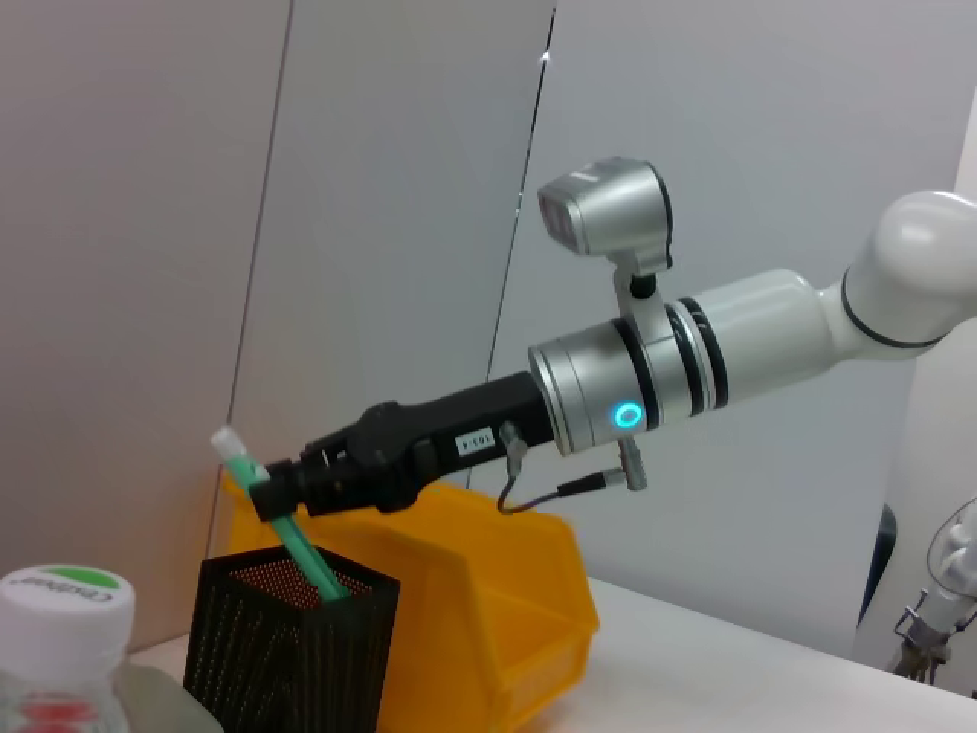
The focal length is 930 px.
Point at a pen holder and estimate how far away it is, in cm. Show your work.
Location: (283, 660)
Endpoints: (193, 629), (386, 657)
Apparent span = sqrt((386 - 193)^2 + (657 - 629)^2) = 195 px
Actual span ≈ 9.5 cm
Distance = focal length * actual span / apparent span = 930 * 9.5 / 195 = 45.3 cm
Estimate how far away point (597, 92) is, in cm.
94.3
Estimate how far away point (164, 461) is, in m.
0.58
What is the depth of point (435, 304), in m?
0.86
